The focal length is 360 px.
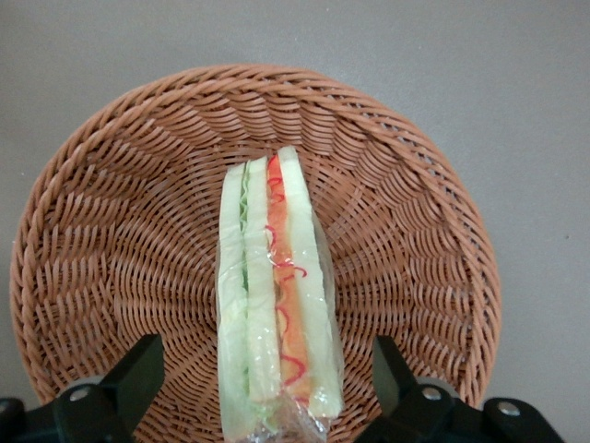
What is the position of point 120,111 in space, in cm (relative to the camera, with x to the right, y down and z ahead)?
(-9.8, -6.4, 19.7)

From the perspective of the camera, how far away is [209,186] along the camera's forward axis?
0.800 ft

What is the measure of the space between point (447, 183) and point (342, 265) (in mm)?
89

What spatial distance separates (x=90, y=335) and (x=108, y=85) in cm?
17.6

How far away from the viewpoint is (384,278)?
0.24 meters

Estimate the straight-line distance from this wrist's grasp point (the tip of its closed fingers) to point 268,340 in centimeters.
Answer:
2.0

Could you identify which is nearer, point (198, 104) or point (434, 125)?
point (198, 104)

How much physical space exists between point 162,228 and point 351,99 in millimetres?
156

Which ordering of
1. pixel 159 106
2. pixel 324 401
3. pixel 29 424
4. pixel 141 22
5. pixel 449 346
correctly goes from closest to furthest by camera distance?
pixel 29 424 → pixel 324 401 → pixel 159 106 → pixel 449 346 → pixel 141 22

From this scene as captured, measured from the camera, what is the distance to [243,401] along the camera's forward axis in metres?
0.14

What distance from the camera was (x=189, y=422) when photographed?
26.6 cm

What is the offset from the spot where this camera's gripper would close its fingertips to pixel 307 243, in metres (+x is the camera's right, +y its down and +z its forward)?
(0.017, -0.045, 0.003)

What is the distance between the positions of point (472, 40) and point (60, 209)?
28.2cm

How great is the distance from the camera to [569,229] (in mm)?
248

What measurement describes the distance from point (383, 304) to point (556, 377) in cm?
14.6

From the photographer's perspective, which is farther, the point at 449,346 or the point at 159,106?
the point at 449,346

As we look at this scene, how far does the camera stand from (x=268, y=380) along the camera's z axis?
13.7 centimetres

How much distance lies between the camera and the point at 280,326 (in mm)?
147

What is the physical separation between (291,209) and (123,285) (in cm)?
15.6

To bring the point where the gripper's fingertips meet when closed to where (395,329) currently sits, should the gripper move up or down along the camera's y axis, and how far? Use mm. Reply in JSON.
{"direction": "down", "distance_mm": 21}

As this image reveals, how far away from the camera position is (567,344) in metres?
0.26

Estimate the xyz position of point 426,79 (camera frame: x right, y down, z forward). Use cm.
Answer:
(8.6, -9.8, 23.7)

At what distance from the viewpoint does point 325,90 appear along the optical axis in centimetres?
18.8

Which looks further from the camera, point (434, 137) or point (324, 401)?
point (434, 137)

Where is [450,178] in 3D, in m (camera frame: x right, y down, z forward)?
(0.082, -0.025, 0.191)

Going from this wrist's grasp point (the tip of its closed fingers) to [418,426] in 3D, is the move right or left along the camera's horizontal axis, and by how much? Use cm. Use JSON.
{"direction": "right", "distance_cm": 4.2}

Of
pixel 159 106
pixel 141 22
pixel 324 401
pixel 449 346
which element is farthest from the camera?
pixel 141 22
